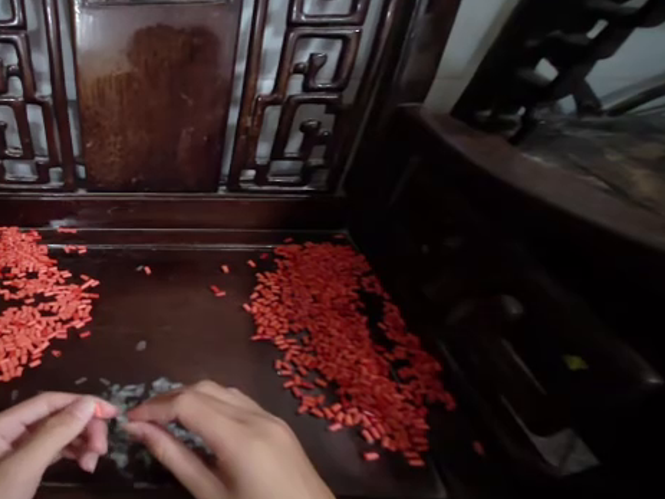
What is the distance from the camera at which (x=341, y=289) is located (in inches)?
23.10

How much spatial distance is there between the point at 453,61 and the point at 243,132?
281mm

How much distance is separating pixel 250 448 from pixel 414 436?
0.759ft

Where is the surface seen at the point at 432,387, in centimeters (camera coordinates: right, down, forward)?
(8.1, 16.7, 49.3)

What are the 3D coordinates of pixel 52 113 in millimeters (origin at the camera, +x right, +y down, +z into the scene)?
(-304, -214, 444)

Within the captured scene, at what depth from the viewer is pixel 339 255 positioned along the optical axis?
2.122ft

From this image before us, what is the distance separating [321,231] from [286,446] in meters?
0.458

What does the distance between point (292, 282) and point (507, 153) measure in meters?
0.262

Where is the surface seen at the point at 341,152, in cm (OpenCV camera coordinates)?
(0.8, -15.9, 61.0)

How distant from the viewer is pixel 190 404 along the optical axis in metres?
0.253

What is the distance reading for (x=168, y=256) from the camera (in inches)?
22.42

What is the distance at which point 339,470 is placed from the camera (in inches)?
15.85

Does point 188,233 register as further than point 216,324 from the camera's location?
Yes

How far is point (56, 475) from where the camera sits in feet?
1.005

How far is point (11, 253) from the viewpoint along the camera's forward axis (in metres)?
0.485

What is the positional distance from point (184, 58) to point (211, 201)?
0.776 ft

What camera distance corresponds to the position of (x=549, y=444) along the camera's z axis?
0.450 meters

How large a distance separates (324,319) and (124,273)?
243 millimetres

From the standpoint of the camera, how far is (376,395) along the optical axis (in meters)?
0.469
